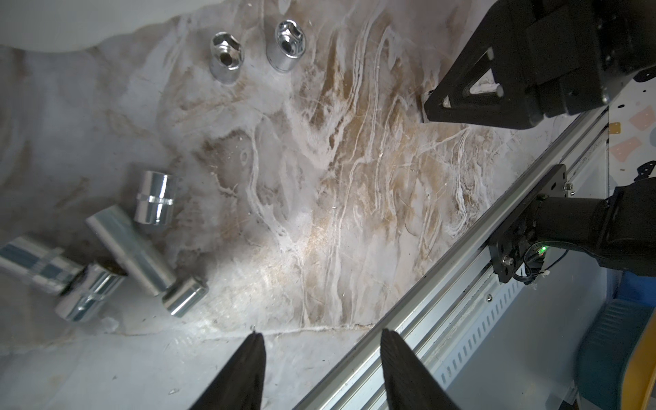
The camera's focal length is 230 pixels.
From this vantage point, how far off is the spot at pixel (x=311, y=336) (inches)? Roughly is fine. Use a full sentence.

Seen from the camera, the spot at pixel (x=311, y=336) lies at a depth of 7 inches.

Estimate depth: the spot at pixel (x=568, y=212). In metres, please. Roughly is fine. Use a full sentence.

The spot at pixel (x=568, y=212) lies at roughly 0.28 metres from the camera.

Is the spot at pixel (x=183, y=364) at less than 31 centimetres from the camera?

yep

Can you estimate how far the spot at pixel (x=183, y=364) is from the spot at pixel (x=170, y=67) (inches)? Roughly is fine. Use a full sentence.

A straight line from the spot at pixel (x=170, y=67) to the spot at pixel (x=183, y=364) would be 6 inches long.

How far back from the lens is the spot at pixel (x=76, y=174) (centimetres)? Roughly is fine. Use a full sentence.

The camera is separated from the spot at pixel (x=76, y=174) by 11 centimetres.

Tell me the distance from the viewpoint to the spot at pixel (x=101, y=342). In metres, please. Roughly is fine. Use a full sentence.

The camera is separated from the spot at pixel (x=101, y=342) by 0.12 metres.

